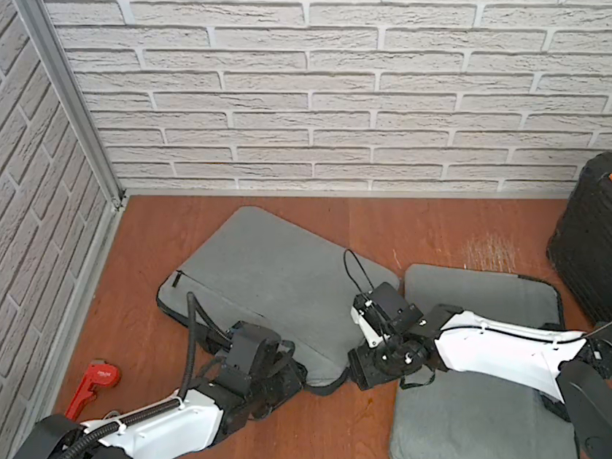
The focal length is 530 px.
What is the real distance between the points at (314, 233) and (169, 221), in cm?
33.4
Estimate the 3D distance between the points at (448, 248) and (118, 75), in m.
0.758
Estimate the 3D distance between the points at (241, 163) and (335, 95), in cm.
28.1
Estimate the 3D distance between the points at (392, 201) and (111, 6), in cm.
67.9
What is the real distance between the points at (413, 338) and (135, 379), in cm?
54.8
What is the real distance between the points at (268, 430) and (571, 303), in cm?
62.8
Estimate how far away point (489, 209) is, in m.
1.215
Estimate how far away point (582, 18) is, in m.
0.952
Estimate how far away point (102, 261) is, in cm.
113.4
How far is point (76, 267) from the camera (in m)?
1.118
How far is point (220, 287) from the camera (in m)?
1.021
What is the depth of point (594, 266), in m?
0.951
